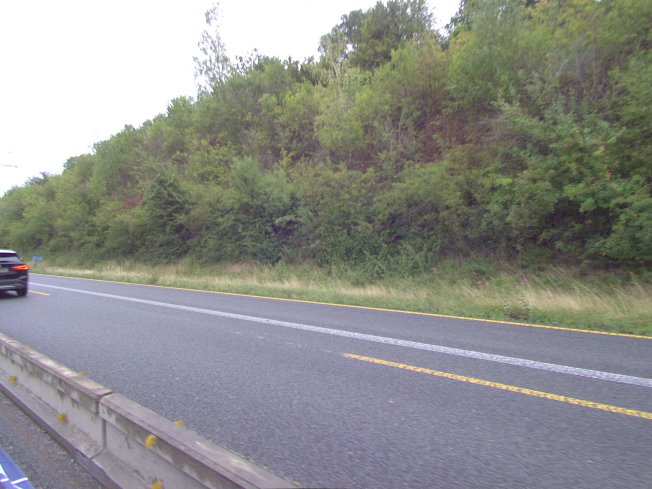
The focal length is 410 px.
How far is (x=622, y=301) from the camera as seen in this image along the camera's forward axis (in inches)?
337

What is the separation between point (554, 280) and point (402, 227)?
531 cm

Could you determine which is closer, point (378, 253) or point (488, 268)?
point (488, 268)

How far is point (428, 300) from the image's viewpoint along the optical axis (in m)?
10.3

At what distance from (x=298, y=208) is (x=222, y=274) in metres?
4.66

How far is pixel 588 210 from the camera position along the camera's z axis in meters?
11.9

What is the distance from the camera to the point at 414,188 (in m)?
12.6

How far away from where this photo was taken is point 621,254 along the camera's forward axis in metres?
9.91

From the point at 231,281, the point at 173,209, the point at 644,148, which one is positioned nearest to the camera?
the point at 644,148

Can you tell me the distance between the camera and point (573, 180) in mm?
10848

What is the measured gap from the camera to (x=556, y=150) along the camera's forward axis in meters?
12.3

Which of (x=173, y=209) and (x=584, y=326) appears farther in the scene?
(x=173, y=209)

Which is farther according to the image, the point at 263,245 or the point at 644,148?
the point at 263,245

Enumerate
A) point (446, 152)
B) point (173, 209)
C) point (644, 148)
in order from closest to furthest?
point (644, 148), point (446, 152), point (173, 209)

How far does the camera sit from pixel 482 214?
12753 millimetres

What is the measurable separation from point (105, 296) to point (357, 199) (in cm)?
949

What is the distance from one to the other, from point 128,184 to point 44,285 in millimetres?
29280

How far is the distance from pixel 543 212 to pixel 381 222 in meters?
5.20

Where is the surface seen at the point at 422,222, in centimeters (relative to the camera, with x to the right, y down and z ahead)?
(324, -72, 1387)

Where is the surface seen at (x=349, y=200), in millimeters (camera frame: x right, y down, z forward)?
(873, -1583, 15056)

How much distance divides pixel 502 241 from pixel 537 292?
2.59 metres

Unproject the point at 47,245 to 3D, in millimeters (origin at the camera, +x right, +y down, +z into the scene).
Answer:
(-26644, 39, 37723)

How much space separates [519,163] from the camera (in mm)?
13769
